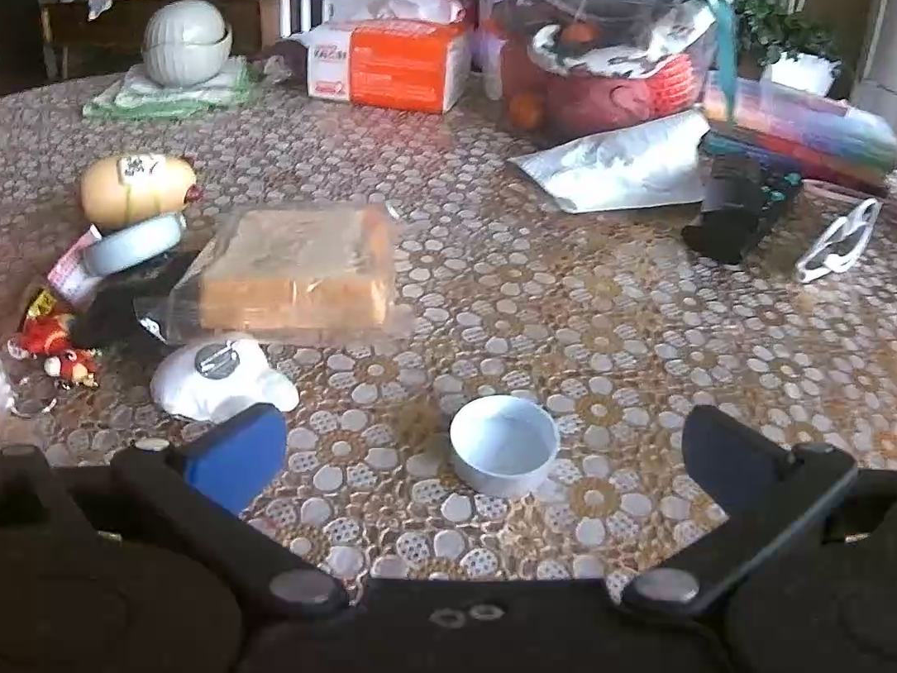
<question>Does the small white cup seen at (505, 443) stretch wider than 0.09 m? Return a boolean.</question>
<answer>false</answer>
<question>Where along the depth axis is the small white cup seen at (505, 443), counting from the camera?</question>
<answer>22.6 cm</answer>
